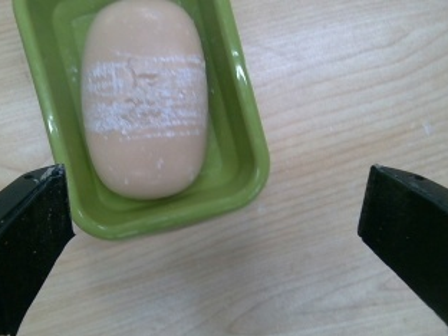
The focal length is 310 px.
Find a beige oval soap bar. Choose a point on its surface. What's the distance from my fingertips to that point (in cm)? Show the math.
Where the fingertips would meet: pixel (210, 190), depth ≈ 11.2 cm
Beige oval soap bar: pixel (142, 71), depth ≈ 13.5 cm
Forward = object depth − fingertip depth = 13.5 − 11.2 = 2.3 cm
Right of the fingertips ≈ -2.7 cm
Down from the fingertips ≈ -5.0 cm
Total distance = √(forward² + right² + down²) = √(2.3² + (-2.7)² + (-5.0)²) = 6.1 cm
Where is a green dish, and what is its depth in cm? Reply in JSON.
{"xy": [114, 217], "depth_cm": 14.7}
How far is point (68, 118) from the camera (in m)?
0.153
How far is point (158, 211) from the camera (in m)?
0.140
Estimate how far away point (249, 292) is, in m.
0.174
